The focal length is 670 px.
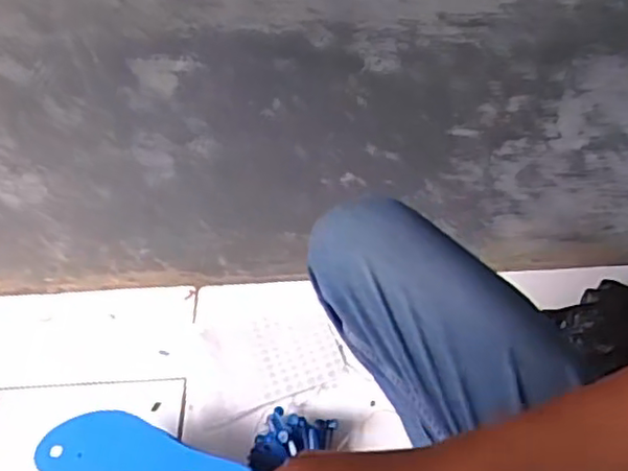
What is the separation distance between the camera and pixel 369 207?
571mm

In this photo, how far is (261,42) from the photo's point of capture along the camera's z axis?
629 mm

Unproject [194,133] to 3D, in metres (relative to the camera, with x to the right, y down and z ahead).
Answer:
(-0.126, -0.111, 0.724)

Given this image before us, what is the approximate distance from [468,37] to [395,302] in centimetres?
26.9

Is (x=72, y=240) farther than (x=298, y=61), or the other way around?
(x=72, y=240)

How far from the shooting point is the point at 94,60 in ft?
2.119

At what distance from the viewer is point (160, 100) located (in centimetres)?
68.9

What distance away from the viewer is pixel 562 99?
67.3 cm

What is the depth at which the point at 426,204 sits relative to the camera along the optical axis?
2.635 ft

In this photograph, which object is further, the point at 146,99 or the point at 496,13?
the point at 146,99

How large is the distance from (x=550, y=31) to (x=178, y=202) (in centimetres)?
46.0

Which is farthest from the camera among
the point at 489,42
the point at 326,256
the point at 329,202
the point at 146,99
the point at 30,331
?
the point at 30,331

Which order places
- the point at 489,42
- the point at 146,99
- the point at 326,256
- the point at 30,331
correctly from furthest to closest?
1. the point at 30,331
2. the point at 146,99
3. the point at 489,42
4. the point at 326,256

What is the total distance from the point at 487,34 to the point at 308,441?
47.3 cm

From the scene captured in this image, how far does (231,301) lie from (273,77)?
36.1 cm

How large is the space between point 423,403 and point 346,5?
13.81 inches

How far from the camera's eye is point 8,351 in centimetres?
92.3

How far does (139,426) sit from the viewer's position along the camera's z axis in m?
0.738

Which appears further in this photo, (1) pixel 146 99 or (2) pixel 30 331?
(2) pixel 30 331

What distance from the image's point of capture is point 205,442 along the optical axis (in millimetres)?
827

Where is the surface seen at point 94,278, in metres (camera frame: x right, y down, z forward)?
(-0.297, 0.057, 0.942)

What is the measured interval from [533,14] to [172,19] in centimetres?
33.0

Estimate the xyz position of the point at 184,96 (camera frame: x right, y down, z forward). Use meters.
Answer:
(-0.130, -0.142, 0.683)
